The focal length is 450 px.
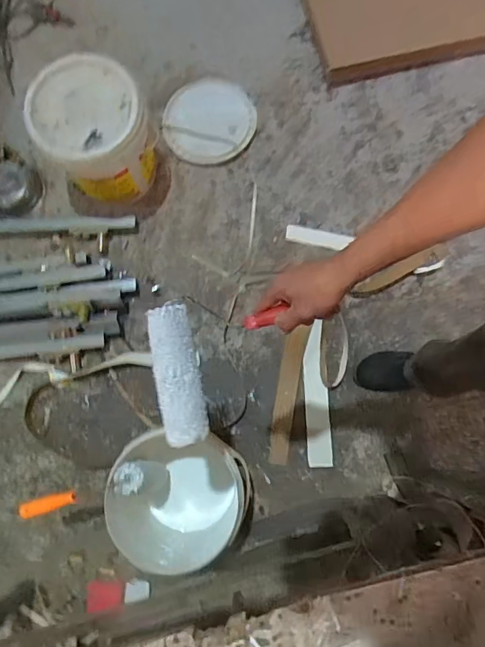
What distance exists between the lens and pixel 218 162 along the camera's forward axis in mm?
1367

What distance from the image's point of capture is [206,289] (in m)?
1.30

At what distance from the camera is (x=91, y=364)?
4.101ft

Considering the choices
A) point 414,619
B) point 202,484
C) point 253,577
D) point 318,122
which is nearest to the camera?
point 414,619

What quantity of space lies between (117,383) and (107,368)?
50 mm

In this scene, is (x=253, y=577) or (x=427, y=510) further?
(x=253, y=577)

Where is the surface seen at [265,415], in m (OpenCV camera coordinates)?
(0.062, 0.254, 1.236)

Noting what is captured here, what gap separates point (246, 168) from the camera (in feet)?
4.37

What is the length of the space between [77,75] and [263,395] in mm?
943

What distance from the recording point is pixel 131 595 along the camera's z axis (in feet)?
3.49

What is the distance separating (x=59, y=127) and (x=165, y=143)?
349 millimetres

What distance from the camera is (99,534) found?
1.17 meters

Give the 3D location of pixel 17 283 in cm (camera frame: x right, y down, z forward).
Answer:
(-61.5, -10.8, 121.9)

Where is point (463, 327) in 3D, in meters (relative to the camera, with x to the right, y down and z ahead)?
(0.641, 0.012, 1.293)

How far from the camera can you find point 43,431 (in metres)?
1.23

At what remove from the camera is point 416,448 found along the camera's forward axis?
1199mm

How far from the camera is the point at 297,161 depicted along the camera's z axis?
139.7 centimetres

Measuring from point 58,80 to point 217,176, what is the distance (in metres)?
0.49

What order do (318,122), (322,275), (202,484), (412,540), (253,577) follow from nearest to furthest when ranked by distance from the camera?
(322,275) → (412,540) → (253,577) → (202,484) → (318,122)

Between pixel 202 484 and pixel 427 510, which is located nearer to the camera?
pixel 427 510

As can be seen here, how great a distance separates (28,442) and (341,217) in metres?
1.09

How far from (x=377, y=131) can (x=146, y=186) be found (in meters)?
0.74

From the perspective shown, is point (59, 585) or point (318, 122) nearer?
point (59, 585)
